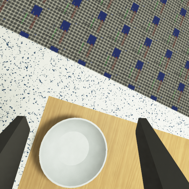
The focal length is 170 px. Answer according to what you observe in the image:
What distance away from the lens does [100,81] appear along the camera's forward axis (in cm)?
36.4

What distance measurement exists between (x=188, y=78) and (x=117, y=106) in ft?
4.767

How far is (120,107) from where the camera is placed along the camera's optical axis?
0.372 m

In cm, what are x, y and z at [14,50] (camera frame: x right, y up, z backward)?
(-15.4, 8.6, -32.3)

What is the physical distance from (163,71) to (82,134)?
1.344m

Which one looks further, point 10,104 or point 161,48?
point 161,48

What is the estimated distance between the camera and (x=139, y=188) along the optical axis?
37.0cm

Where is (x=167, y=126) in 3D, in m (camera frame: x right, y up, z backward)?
(0.173, -0.076, -0.400)

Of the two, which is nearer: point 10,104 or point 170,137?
point 10,104

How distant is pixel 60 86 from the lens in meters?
0.341

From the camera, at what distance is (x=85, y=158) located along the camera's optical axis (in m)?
0.339

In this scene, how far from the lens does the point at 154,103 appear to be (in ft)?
1.295

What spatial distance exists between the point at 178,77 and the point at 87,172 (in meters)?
1.466

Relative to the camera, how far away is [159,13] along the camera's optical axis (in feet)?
4.992

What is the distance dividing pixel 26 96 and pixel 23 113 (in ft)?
0.109

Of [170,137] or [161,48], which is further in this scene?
[161,48]

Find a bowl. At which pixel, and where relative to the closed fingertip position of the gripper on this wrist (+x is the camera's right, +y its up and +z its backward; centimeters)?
(73, 152), offset (-3.4, -9.6, -22.2)

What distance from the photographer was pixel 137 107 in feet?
1.257
